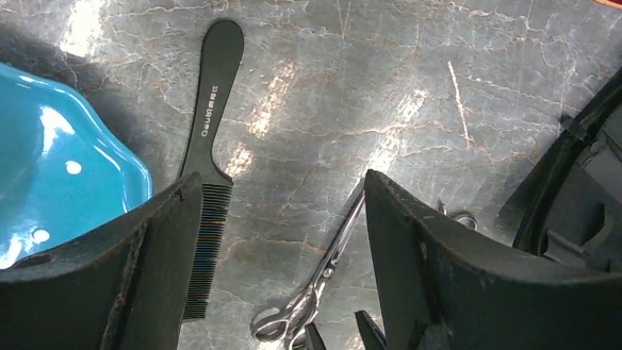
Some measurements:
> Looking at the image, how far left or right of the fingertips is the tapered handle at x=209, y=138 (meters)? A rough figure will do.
left by 0.04 m
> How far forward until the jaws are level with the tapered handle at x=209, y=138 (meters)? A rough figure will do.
0.07 m
